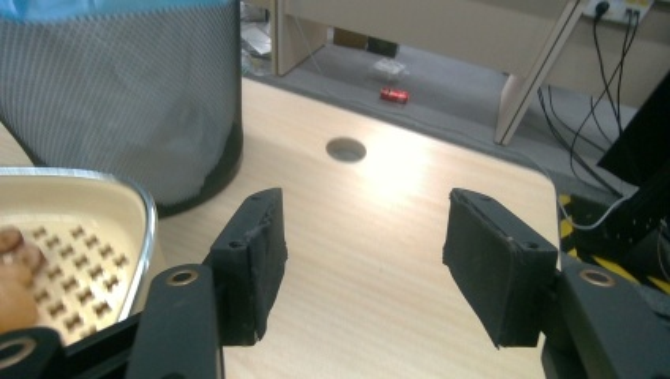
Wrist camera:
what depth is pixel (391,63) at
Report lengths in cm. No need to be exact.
195 centimetres
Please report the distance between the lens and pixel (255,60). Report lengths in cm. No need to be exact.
188 centimetres
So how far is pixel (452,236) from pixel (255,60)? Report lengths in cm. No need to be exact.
198 centimetres
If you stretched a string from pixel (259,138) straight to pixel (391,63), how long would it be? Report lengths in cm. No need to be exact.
171 centimetres
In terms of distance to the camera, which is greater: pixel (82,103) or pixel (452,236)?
pixel (82,103)
